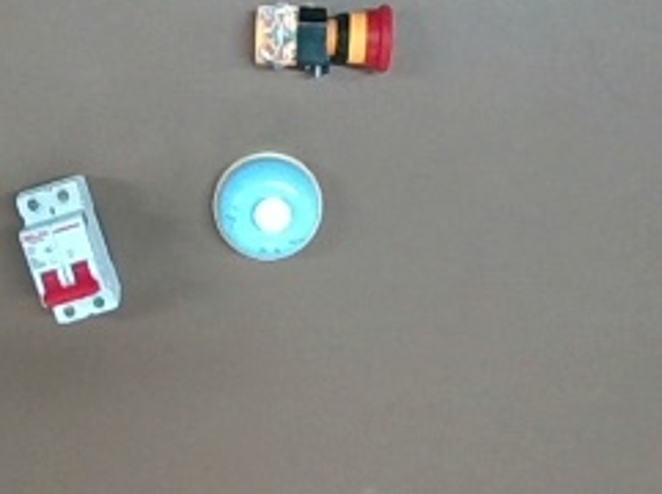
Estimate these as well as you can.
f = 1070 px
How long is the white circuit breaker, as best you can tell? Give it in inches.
roughly 3.0in

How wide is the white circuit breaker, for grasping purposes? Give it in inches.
roughly 1.7in

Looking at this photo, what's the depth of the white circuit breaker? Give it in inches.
roughly 22.7in

